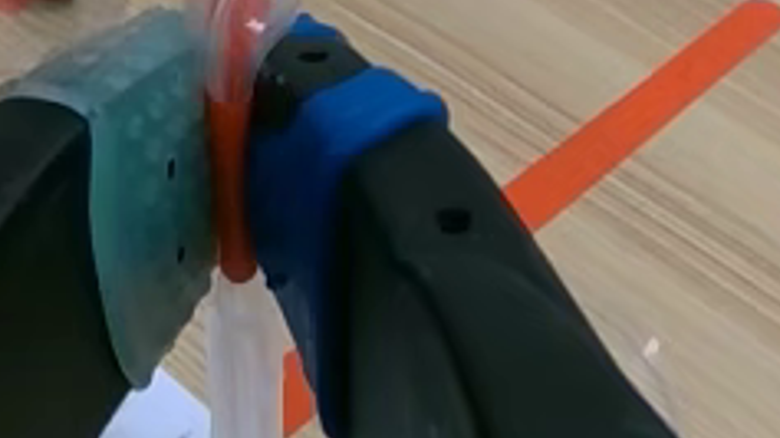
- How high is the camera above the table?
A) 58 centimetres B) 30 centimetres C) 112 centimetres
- B)
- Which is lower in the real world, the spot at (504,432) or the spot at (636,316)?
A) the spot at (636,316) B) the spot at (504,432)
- A)
